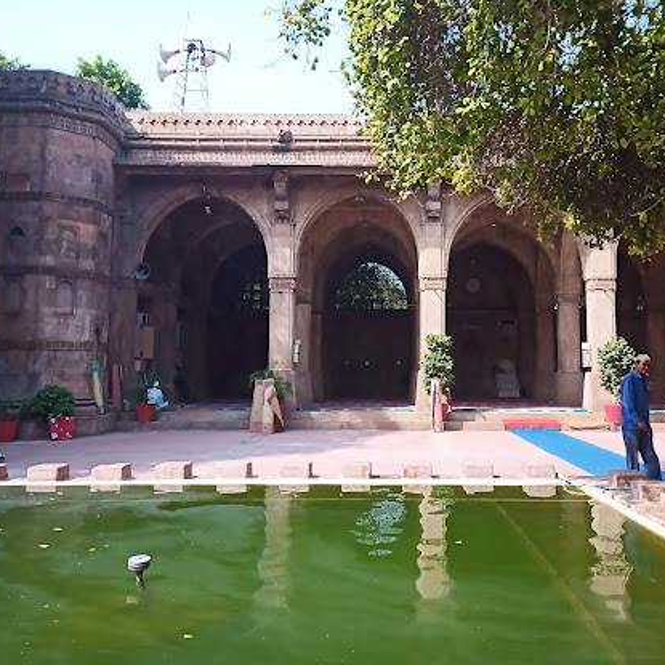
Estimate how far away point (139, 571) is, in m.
4.527
